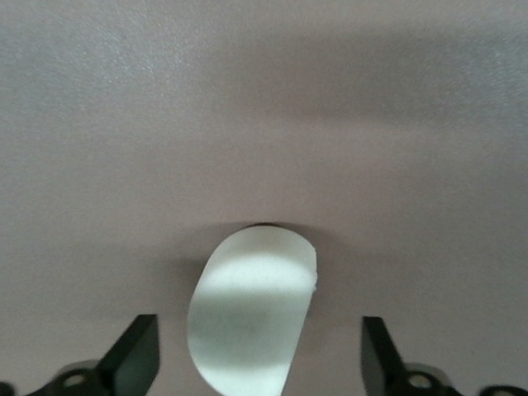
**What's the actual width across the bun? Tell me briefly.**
roughly 4.1 centimetres

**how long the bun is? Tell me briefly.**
Maybe 6.5 centimetres.

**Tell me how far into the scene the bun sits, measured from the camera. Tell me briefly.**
I'd say 15.0 centimetres.

